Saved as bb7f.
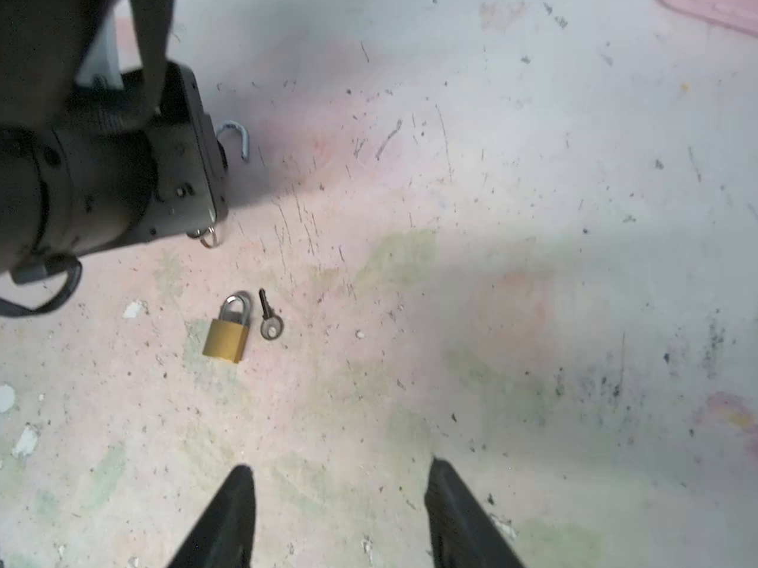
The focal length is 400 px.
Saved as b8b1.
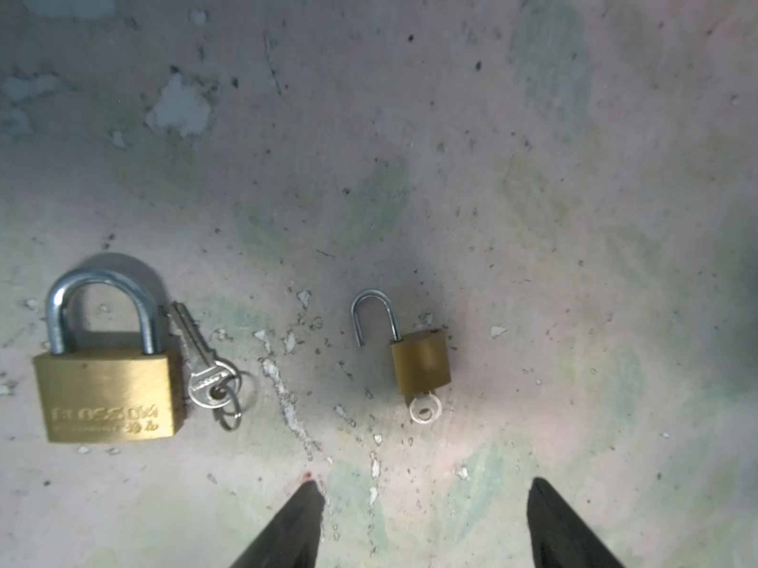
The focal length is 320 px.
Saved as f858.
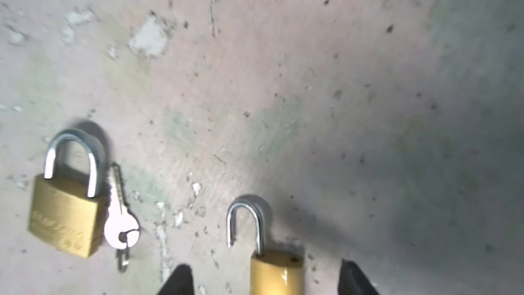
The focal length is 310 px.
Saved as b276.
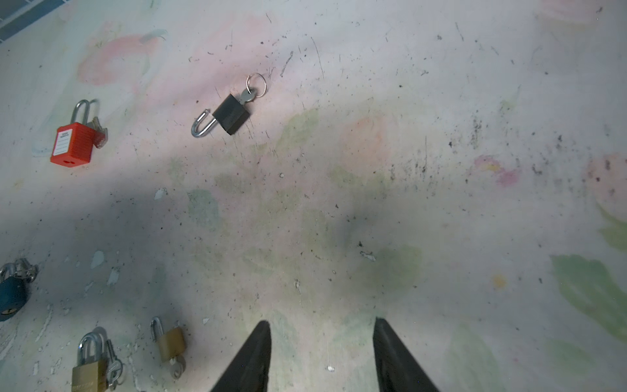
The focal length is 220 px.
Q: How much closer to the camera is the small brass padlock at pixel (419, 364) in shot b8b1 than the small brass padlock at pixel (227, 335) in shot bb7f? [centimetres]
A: 10.1 centimetres.
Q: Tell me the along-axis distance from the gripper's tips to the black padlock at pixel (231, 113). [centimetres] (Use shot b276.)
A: 17.0 centimetres.
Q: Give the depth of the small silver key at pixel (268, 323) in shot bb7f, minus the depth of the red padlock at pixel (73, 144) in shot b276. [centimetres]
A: -4.7 centimetres.
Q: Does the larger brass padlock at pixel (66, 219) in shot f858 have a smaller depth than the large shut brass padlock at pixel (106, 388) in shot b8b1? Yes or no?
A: No.
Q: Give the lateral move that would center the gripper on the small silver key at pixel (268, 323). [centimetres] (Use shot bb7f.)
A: Left by 3.5 centimetres.
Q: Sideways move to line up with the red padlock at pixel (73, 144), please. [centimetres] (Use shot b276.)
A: Left by 30.1 centimetres.
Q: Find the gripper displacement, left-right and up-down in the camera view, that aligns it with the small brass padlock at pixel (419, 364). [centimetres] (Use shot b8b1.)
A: Right by 0.1 centimetres, up by 1.8 centimetres.
